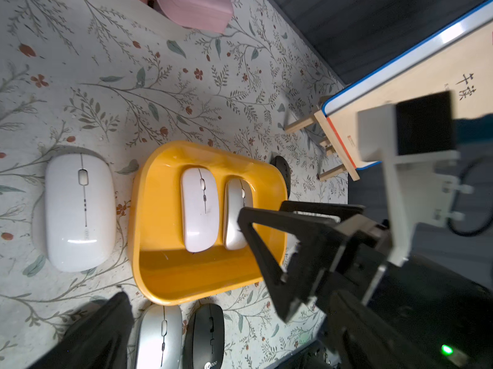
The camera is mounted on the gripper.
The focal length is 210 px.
After the wrist spins the camera half a turn around its viewing axis, where would the white mouse seen at (80, 204) be relative to the silver mouse seen at (238, 191): right or left?
a. right
b. left
a
If a cover slid in from the right edge of the image, would the white mouse seen at (80, 204) be hidden before or after the black mouse seen at (205, 335)?
a. after
b. before
a
Suppose a depth sensor's output is colored so far things are bright and near things are dark. Which of the white mouse seen at (80, 204) or the silver mouse seen at (238, 191) shows up darker?
a. the silver mouse
b. the white mouse
b
If a waterline drawn on the image rose steadily from its bottom edge, which of the black mouse seen at (205, 335) or the silver mouse seen at (238, 191) would it reach last?
a. the black mouse
b. the silver mouse
b
